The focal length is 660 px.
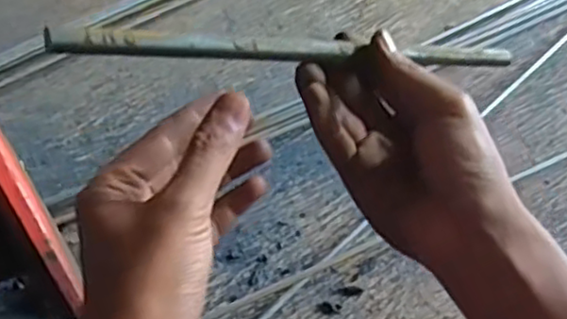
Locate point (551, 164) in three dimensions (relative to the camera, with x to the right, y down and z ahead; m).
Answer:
(0.451, 0.014, 1.157)

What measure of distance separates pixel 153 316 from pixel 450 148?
178 mm

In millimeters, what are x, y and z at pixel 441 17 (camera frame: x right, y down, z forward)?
(333, -293, 1480)

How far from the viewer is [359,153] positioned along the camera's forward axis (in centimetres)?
38.1

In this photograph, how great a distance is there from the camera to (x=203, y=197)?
0.28 meters

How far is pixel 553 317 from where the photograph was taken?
0.33 metres

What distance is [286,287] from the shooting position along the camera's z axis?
1.00m

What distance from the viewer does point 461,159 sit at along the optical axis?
0.34m

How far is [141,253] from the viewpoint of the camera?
0.848 ft

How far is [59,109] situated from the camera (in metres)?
1.33

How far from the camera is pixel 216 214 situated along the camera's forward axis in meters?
0.34

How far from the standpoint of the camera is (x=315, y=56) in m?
0.35

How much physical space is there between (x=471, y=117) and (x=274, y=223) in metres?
0.77

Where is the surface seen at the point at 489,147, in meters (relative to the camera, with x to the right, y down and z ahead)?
(0.105, -0.004, 0.351)
